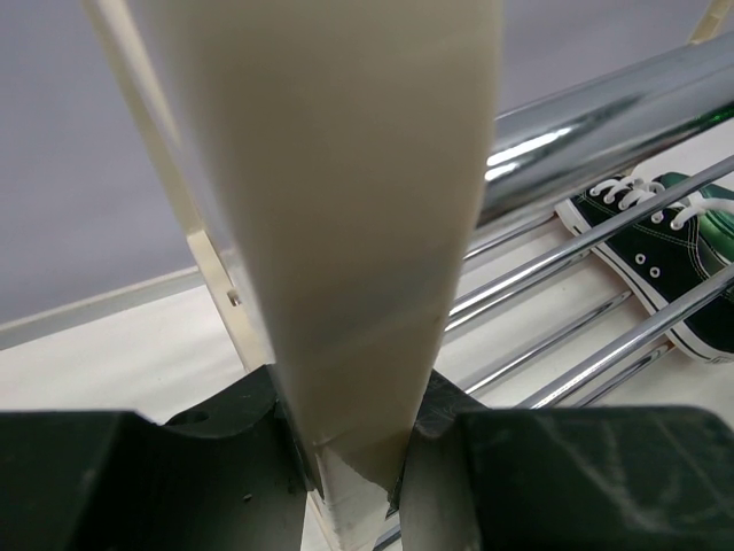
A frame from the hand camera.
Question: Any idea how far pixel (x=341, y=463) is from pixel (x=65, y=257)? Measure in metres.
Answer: 0.404 metres

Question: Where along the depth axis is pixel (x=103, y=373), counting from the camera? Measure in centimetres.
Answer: 39.2 centimetres

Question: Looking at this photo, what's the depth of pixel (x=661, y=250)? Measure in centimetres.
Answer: 39.4 centimetres

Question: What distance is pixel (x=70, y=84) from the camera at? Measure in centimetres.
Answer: 28.8 centimetres

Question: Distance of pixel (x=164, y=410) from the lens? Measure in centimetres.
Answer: 37.3 centimetres

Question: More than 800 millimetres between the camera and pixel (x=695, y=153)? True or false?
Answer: false

